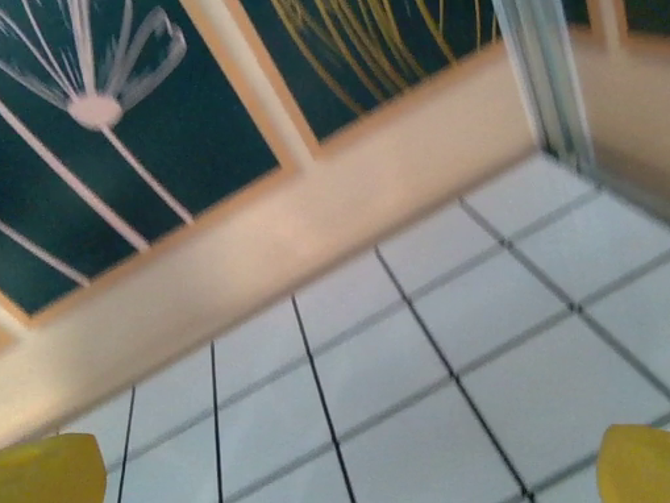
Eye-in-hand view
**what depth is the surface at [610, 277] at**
approx. 37.6 cm

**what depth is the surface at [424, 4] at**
approx. 48.1 cm

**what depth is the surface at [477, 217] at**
approx. 50.3 cm

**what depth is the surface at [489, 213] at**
approx. 49.9 cm

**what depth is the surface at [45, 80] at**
approx. 44.3 cm

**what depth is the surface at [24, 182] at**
approx. 47.7 cm

